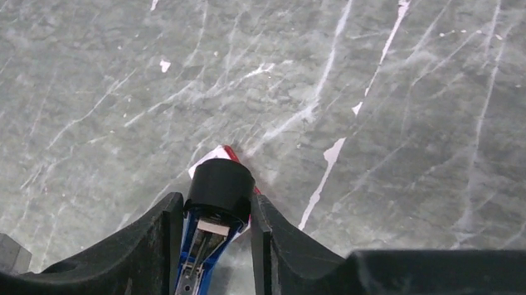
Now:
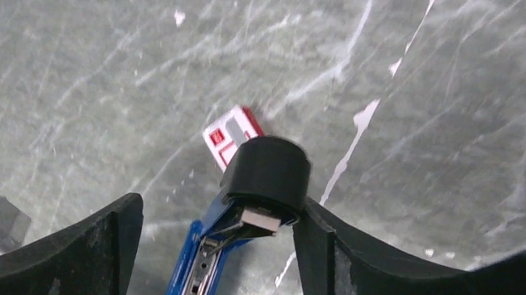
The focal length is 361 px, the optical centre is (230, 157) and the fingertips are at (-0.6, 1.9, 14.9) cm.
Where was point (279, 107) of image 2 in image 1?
[257, 145]
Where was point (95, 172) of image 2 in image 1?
[86, 210]
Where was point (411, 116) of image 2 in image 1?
[373, 151]
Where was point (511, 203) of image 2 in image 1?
[462, 225]
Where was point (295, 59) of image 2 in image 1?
[270, 102]
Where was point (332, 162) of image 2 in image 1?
[306, 194]
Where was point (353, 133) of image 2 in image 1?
[324, 167]
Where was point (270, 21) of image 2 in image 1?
[247, 69]
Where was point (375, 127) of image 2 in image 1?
[343, 161]
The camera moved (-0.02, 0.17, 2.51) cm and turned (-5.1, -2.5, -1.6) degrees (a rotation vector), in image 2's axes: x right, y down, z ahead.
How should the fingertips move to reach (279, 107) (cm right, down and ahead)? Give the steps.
Same point in image 1: (257, 145)
Lens distortion: small
Without the rotation = (257, 145) rotated by (5.1, 2.5, 1.6) degrees = (274, 114)
Parallax in y = 114 - 107 = 7 px, too small to triangulate
Depth: about 26.3 cm
Right of the camera = (x - centre x) * depth / focal length = (279 - 230) * 26.3 / 361 = 3.6 cm
Down from the camera = (y - centre y) * depth / focal length = (107 - 157) * 26.3 / 361 = -3.6 cm
Offset = (right, down, depth) - fingertips = (3.6, -3.6, 26.3) - (-0.6, 1.9, 14.9) = (4.2, -5.5, 11.4) cm
Between the fingers? no
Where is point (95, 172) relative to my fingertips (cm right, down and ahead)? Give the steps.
Same point in image 1: (86, 210)
Lens distortion: small
Without the rotation = (86, 210) rotated by (5.1, 2.5, 1.6) degrees = (104, 173)
Parallax in x = 104 - 95 = 9 px, too small to triangulate
Depth: about 33.4 cm
Right of the camera = (x - centre x) * depth / focal length = (95 - 230) * 33.4 / 361 = -12.5 cm
Down from the camera = (y - centre y) * depth / focal length = (172 - 157) * 33.4 / 361 = 1.4 cm
Offset = (right, down, depth) - fingertips = (-12.5, 1.4, 33.4) - (-0.6, 1.9, 14.9) = (-11.9, -0.5, 18.5) cm
Between the fingers? no
